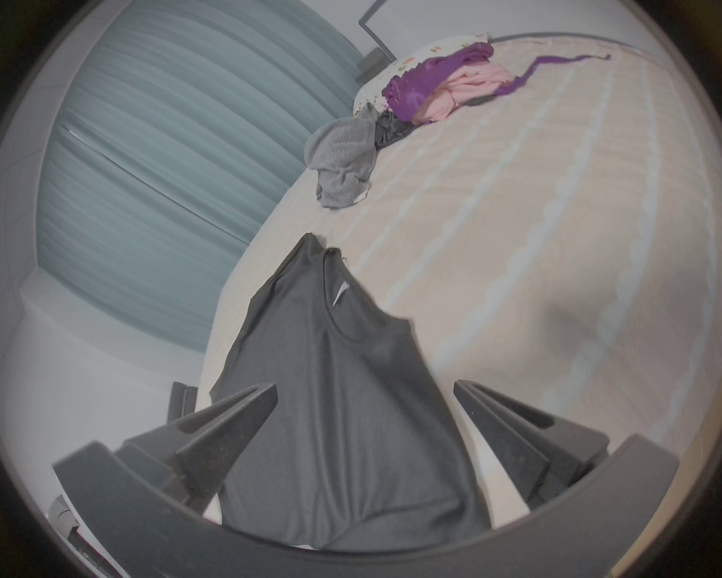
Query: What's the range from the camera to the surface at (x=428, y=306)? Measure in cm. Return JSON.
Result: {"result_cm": 16.1}
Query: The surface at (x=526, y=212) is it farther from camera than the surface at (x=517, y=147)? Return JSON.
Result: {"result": false}
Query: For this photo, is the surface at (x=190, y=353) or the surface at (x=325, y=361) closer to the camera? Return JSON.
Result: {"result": "surface at (x=325, y=361)"}
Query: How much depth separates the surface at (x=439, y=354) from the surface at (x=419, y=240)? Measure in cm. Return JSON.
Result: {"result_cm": 5.9}
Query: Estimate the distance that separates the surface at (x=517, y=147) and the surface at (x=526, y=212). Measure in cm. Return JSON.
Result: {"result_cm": 10.2}
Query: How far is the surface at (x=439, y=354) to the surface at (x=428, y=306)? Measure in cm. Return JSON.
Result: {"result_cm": 4.2}
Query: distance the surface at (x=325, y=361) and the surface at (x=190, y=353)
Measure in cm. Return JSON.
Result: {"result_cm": 268.8}
